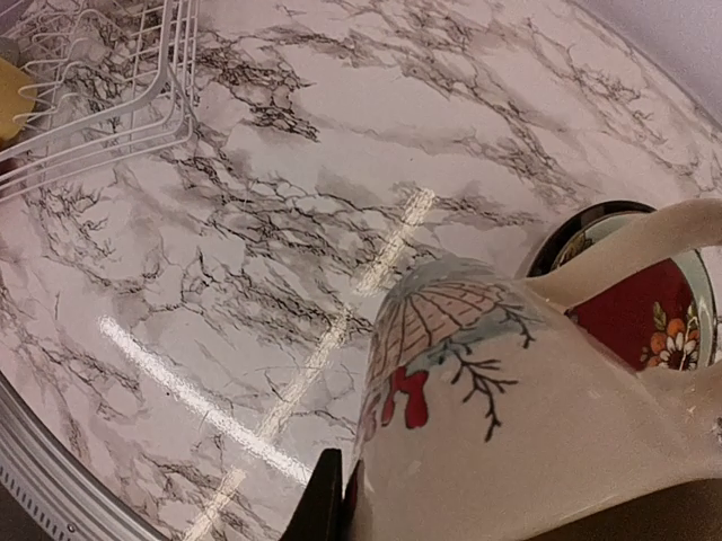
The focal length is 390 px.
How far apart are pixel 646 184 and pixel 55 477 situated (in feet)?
2.205

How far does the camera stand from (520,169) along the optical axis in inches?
11.98

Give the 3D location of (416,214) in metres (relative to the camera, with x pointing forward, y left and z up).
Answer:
(0.302, -0.051, 0.042)

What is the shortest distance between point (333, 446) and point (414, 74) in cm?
32.2

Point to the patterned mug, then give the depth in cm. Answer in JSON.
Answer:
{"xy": [496, 452], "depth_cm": 5.8}

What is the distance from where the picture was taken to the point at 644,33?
0.306 meters

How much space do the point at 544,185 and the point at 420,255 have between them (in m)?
0.129

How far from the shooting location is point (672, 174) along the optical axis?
0.302 metres

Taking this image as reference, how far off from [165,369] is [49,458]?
195 millimetres

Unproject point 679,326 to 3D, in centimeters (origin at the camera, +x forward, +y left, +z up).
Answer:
(24.4, -27.6, -4.9)

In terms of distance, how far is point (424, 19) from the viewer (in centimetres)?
32.2

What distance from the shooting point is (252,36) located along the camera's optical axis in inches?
12.76

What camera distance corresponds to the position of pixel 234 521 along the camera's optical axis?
0.915ft

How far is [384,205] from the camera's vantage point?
0.995 feet

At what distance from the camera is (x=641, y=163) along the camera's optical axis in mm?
303
